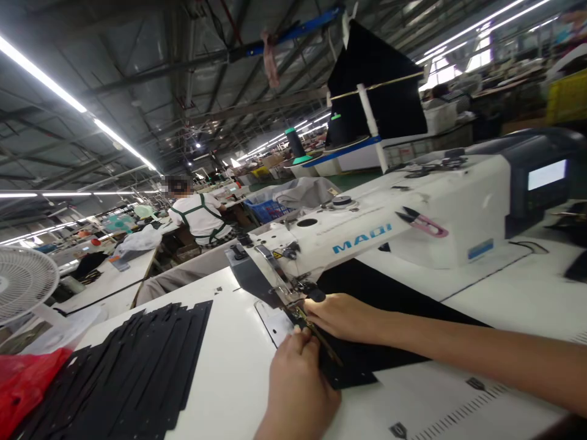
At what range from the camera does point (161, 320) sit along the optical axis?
0.407 meters

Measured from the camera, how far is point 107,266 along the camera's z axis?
1170mm

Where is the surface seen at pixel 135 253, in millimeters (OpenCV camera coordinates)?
(-1180, 345, 1180)

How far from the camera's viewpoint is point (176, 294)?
50.6 centimetres

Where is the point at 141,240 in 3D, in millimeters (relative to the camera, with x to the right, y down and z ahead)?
(-1078, 201, 1136)

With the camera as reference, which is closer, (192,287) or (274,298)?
(274,298)

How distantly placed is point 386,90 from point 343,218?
559 millimetres

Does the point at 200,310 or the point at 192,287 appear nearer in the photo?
the point at 200,310

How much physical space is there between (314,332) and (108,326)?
2.044 feet

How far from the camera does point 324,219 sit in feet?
0.979

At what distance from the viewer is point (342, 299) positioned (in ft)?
1.035

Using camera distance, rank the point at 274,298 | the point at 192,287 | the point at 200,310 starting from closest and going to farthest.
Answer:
the point at 274,298, the point at 200,310, the point at 192,287

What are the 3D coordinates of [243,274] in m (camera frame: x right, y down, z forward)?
(-0.065, 0.095, 0.243)

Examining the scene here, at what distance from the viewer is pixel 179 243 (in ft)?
7.080

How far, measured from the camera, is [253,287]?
251mm

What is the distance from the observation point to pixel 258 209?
1579 mm

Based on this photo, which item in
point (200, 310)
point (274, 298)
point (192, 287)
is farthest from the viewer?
point (192, 287)

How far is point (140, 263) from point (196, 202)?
707 mm

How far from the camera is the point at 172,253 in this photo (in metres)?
1.744

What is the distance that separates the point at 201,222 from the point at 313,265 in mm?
1312

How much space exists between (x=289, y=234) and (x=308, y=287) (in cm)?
10.5

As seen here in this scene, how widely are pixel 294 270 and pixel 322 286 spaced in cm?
23.3
